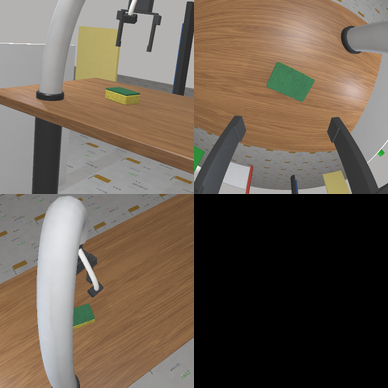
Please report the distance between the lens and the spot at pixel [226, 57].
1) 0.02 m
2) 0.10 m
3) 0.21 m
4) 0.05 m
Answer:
3
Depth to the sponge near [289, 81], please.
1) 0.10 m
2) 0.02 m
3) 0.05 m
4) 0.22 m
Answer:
4
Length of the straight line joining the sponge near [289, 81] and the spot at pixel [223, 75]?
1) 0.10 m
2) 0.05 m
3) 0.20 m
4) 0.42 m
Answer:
3
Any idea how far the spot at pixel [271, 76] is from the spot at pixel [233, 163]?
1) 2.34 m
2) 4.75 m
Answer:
1
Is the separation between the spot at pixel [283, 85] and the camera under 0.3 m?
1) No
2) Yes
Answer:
2
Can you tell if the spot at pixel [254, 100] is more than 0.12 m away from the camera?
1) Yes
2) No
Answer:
1
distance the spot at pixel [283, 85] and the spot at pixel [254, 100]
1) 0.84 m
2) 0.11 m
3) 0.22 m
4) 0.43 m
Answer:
2
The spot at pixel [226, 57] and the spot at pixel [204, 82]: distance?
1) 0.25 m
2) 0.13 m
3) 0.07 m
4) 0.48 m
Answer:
2
